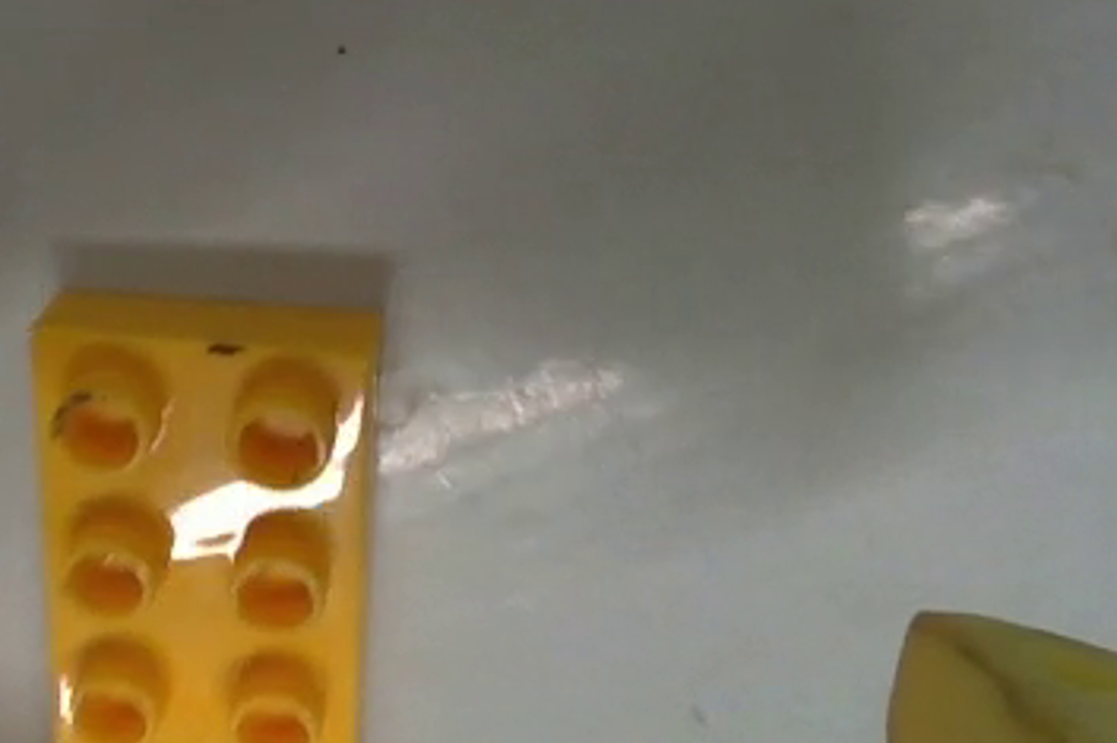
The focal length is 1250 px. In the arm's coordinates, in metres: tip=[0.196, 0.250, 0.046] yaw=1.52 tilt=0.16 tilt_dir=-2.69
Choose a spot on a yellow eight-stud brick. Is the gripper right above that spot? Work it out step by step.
Yellow eight-stud brick: pixel (204, 580)
Where the gripper would land: (434, 463)
Error right in the image ≈ -0.022 m
Error up in the image ≈ -0.008 m
Image right, in the arm's axes = (cos(yaw), sin(yaw)) = (cos(1.52), sin(1.52)) = (0.051, 0.999)
Image up, in the arm's axes = (-sin(yaw), cos(yaw)) = (-0.999, 0.051)
Move = error right · image right + error up · image up = -0.022 · (0.051, 0.999) + (-0.008) · (-0.999, 0.051) = (0.007, -0.022) m
Target = tip + move = (0.196, 0.250) + (0.007, -0.022) = (0.203, 0.228) m
Length of the move = √(0.007² + (-0.022)²) = 0.023 m
Lined up (within 0.02 m)? 0.023 ≥ 0.02, so no
